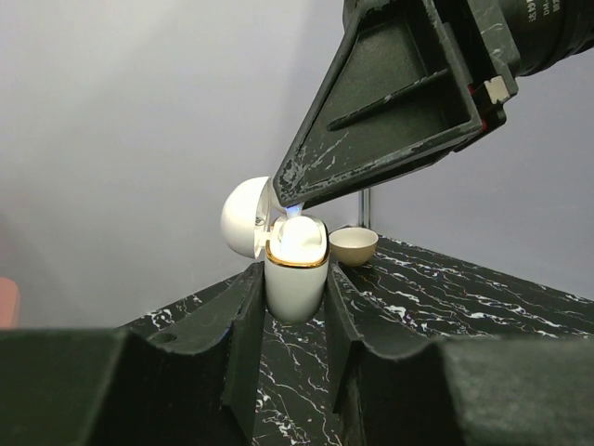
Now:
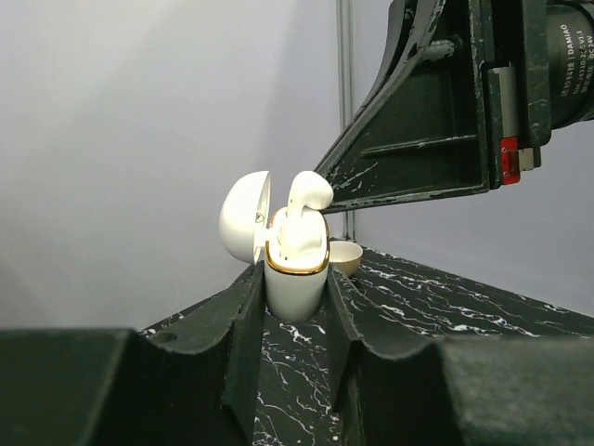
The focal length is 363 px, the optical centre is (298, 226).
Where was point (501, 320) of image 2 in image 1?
[520, 308]
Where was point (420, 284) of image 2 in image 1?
[437, 272]
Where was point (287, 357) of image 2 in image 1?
[299, 339]
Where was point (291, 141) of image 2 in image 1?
hidden
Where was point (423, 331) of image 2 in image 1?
[438, 319]
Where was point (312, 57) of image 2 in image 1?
[330, 40]
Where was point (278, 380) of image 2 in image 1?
[290, 361]
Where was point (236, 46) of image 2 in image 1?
[253, 28]
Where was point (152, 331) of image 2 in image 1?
[168, 311]
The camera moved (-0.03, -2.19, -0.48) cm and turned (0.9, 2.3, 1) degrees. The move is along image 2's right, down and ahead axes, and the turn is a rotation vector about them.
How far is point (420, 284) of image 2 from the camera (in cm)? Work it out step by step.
Same point in image 1: (437, 272)
Lens distortion: small
Without the rotation = (437, 272) rotated by (-0.9, -2.3, -1) degrees = (422, 275)
Disparity in y = 275 - 284 = -9 px, too small to triangulate
Depth ~ 81.0 cm
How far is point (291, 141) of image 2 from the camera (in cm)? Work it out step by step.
Same point in image 1: hidden, so can't triangulate
Depth ~ 89.6 cm
